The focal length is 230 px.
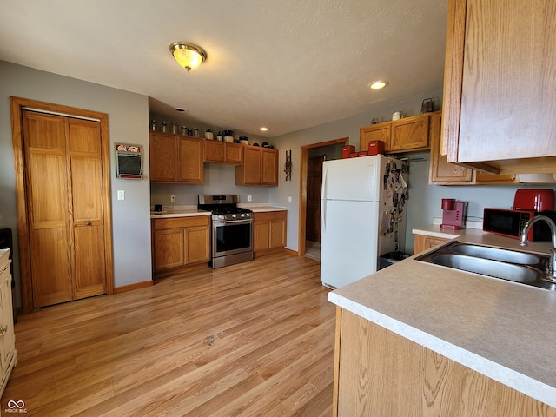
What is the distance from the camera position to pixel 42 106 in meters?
2.27

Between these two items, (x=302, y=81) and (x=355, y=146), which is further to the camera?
(x=355, y=146)

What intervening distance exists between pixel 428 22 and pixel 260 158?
3.26m

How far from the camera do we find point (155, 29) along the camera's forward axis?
1.64 m

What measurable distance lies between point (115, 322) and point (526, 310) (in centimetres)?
281

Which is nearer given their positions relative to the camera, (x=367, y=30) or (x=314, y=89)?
(x=367, y=30)

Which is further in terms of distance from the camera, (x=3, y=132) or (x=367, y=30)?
(x=3, y=132)

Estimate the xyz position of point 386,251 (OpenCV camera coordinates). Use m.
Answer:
(1.25, 0.50, 2.70)

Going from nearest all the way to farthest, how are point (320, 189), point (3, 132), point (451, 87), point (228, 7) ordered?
point (451, 87)
point (228, 7)
point (3, 132)
point (320, 189)

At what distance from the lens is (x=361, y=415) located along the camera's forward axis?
0.79 meters

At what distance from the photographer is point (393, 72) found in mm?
2184

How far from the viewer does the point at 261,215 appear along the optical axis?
4.30 m

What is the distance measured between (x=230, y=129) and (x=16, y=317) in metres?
3.68

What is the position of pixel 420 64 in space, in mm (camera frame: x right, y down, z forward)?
(1250, -1258, 2037)

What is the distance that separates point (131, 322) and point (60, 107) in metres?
2.26

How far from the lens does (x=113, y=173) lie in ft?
8.73

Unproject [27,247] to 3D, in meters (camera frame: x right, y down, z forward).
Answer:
(-2.45, 0.38, 2.28)

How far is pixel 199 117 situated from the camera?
3.67 metres

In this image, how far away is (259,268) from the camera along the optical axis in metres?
3.68

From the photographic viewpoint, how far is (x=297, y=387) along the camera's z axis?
151cm

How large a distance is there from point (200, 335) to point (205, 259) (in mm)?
1728

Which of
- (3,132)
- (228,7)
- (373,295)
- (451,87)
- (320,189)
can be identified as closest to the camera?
(451,87)

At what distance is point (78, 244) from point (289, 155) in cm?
342
